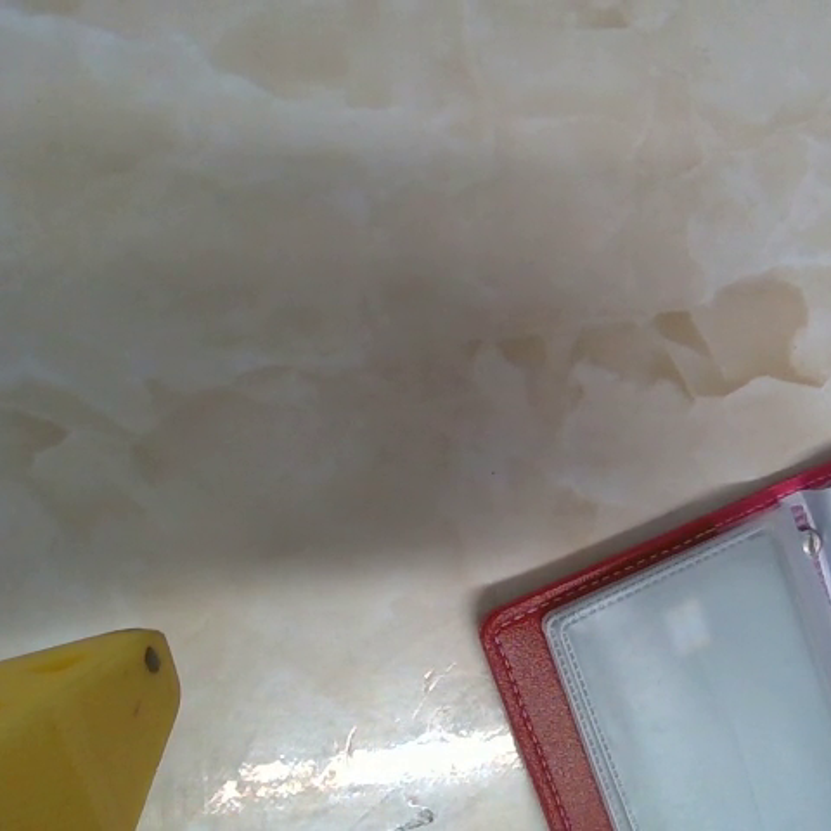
How much more forward travel do the fingers need to be level with the open red folding card holder at x=710, y=677?
4 cm

Is the open red folding card holder at x=710, y=677 sitting left or right of the fingertips?
right

The open red folding card holder at x=710, y=677 relative to the end effector axis, up/down, as seen from the wrist camera?
down 5 cm

